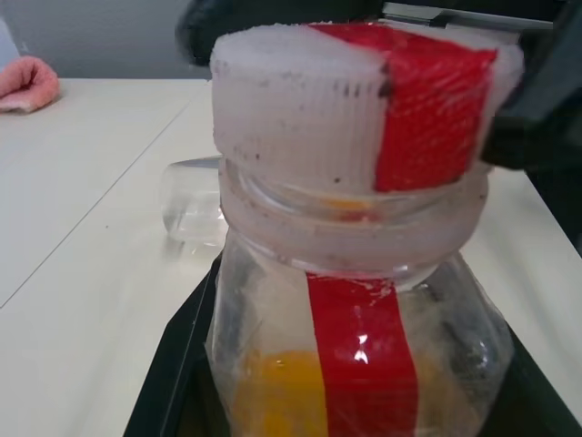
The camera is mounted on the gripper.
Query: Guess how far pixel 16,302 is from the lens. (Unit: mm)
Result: Looks like 234mm.
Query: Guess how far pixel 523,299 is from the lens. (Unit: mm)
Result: Looks like 226mm.
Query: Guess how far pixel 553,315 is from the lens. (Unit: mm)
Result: Looks like 216mm.
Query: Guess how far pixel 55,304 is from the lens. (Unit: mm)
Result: Looks like 232mm.
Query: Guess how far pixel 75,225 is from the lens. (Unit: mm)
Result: Looks like 293mm.
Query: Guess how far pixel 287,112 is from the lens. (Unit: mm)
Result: Looks like 63mm.
